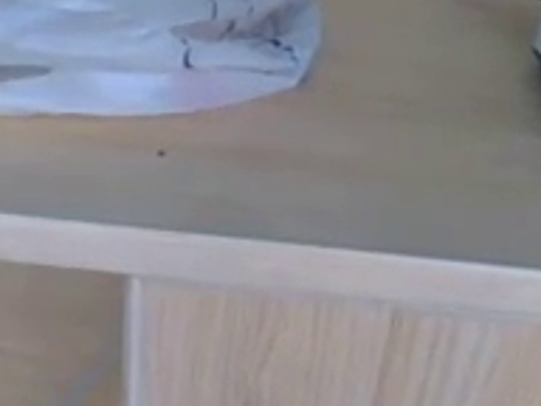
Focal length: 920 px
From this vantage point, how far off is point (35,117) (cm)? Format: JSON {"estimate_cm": 35.7}
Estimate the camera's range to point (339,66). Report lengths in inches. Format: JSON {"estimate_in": 17.2}
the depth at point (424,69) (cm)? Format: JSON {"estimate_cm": 44.8}
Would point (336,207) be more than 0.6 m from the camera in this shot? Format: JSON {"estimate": false}
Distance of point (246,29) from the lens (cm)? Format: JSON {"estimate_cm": 39.0}
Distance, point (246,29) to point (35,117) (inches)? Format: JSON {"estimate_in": 3.7}
